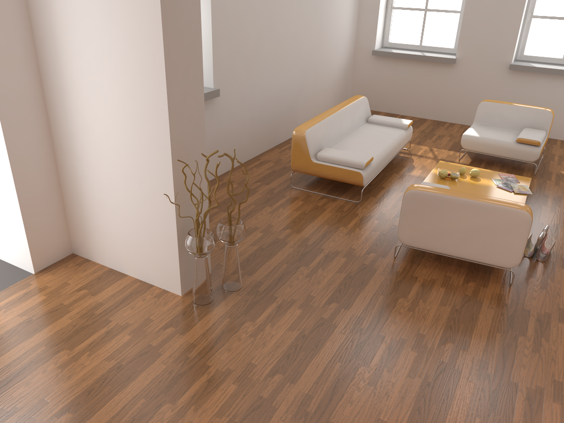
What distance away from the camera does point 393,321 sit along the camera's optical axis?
3297 millimetres

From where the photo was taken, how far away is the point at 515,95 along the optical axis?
24.0ft

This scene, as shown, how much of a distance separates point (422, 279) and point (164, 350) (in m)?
1.99

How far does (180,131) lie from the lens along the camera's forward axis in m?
3.04

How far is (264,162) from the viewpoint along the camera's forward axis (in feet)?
19.6

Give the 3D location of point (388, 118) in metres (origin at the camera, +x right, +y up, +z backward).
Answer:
(1.40, 1.22, -6.40)

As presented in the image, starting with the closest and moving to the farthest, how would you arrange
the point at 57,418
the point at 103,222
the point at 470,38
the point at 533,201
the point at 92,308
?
the point at 57,418 → the point at 92,308 → the point at 103,222 → the point at 533,201 → the point at 470,38

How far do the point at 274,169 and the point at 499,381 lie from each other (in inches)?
140

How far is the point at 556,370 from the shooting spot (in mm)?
2928

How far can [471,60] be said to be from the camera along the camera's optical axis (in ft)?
24.4

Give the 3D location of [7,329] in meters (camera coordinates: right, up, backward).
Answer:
(-1.75, -0.75, -3.11)

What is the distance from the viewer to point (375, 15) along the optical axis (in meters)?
7.88

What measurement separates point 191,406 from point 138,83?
1.88 m

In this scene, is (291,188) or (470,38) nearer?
(291,188)

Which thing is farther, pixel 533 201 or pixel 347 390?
pixel 533 201

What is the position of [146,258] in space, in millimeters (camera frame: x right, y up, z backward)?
(-978, -335, -3517)

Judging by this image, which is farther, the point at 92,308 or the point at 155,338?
the point at 92,308

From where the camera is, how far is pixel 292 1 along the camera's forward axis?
6055 millimetres

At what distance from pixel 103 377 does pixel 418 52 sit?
23.3ft

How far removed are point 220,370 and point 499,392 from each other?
1.59 m

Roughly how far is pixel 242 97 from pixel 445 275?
10.0 feet

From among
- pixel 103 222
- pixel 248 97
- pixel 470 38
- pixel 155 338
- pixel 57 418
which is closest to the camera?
pixel 57 418

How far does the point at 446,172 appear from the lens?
5219 millimetres
